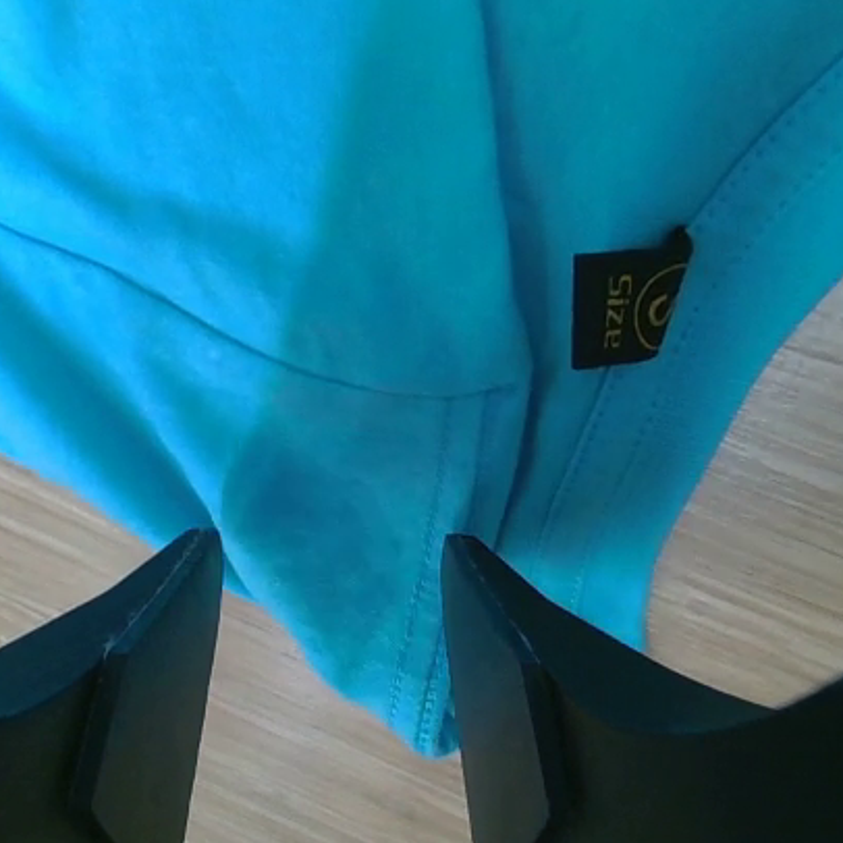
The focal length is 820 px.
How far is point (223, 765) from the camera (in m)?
0.241
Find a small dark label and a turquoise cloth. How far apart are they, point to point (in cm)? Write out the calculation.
Small dark label: pixel (626, 291), depth ≈ 12.2 cm
Turquoise cloth: pixel (210, 233), depth ≈ 13.6 cm
Offset in the image plane ≈ 6.6 cm
Depth offset = 13.6 - 12.2 = 1.4 cm
Straight-line distance = sqrt(offset in the image plane^2 + depth offset^2) = sqrt(6.6^2 + 1.4^2) = 6.7 cm
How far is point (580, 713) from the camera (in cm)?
6.7
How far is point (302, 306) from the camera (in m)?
0.137
